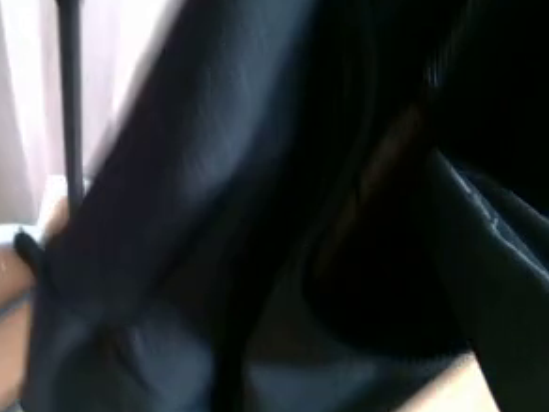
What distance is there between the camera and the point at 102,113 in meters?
1.052

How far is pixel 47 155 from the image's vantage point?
1019mm

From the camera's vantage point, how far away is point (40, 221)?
1113 millimetres

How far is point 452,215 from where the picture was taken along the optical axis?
0.155 m
